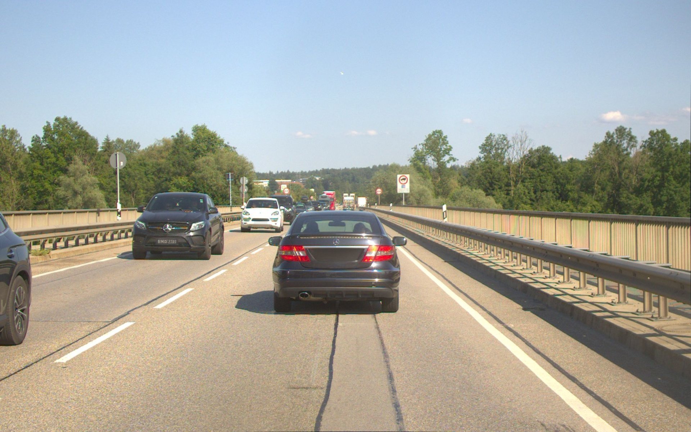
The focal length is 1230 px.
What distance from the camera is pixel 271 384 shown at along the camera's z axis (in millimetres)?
10299

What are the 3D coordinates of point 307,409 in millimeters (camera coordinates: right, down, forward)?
(-261, 1435, 8998)

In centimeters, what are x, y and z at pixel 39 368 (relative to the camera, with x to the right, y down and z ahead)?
(-275, 141, 1119)

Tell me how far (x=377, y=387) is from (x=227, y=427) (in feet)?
7.38

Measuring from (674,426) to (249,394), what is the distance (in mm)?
3307

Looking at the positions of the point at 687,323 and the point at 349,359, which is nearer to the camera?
the point at 349,359

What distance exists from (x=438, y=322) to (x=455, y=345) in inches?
88.8

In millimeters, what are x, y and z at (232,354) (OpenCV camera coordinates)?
(-1113, 1423, 12408)

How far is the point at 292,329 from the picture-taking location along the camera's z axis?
49.9 feet

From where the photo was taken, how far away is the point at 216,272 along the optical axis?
2643 centimetres

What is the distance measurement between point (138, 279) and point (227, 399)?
14.1 metres

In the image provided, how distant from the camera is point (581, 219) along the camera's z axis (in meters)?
25.2

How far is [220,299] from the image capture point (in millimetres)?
19005

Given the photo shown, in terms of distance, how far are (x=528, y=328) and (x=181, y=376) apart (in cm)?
563

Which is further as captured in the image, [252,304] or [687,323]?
[252,304]

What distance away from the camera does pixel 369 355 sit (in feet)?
40.2

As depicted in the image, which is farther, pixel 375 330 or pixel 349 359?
pixel 375 330

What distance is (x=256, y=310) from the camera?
17.2 meters

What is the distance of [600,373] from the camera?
11178 mm

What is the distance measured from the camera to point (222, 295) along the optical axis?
19.9 m

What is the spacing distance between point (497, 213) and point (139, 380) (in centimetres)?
3116

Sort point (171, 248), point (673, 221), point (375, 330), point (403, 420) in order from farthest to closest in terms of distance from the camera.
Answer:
point (171, 248) → point (673, 221) → point (375, 330) → point (403, 420)

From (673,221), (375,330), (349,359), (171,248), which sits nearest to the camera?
(349,359)
